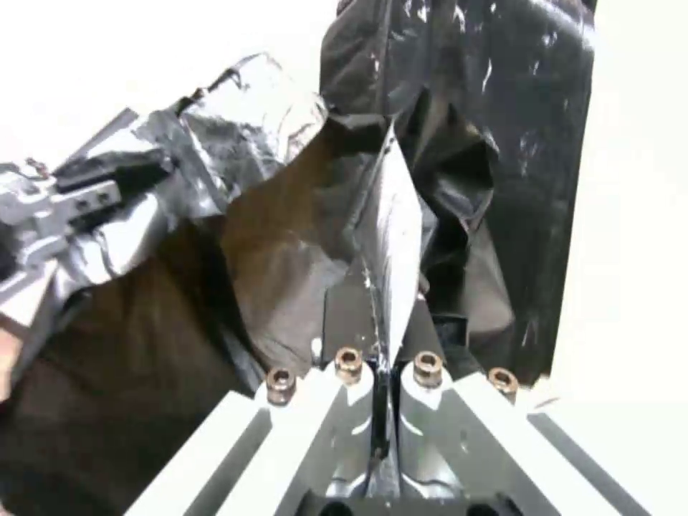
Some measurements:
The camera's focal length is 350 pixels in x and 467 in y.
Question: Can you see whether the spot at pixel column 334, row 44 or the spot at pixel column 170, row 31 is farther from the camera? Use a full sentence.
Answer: Comparing the spot at pixel column 334, row 44 with the spot at pixel column 170, row 31, the object at greater depth is the spot at pixel column 170, row 31.

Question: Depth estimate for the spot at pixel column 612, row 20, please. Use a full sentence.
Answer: Looking through the camera, the spot at pixel column 612, row 20 is about 31.6 centimetres away.

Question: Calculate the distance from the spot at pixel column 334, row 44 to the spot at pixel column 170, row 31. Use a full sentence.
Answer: A straight line from the spot at pixel column 334, row 44 to the spot at pixel column 170, row 31 would be 32.0 centimetres long.

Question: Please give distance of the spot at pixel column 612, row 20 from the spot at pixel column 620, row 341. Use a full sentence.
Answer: The spot at pixel column 612, row 20 and the spot at pixel column 620, row 341 sit about 25.1 centimetres from each other.

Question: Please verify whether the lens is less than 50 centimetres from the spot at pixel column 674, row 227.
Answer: yes

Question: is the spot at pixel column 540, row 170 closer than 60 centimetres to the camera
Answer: yes

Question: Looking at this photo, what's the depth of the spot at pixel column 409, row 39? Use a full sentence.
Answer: The estimated depth of the spot at pixel column 409, row 39 from the camera is 36.0 centimetres.

